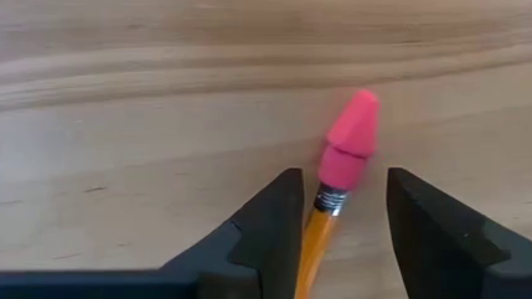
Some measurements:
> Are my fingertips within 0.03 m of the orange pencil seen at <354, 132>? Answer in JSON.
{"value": true}
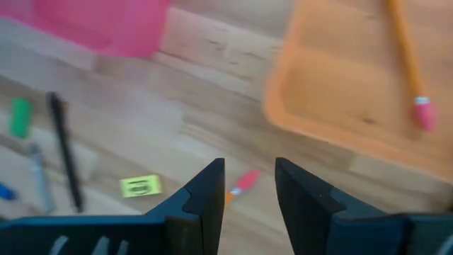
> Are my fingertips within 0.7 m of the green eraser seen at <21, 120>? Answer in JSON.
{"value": true}
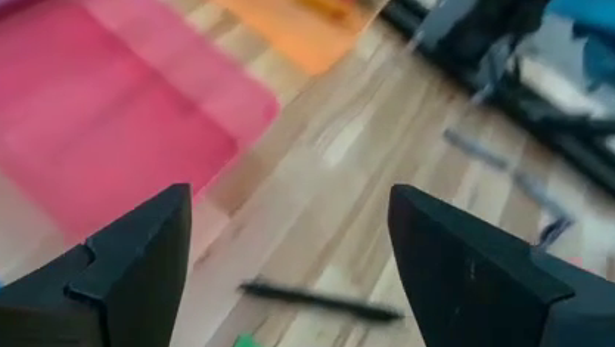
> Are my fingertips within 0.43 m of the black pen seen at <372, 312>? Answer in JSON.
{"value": true}
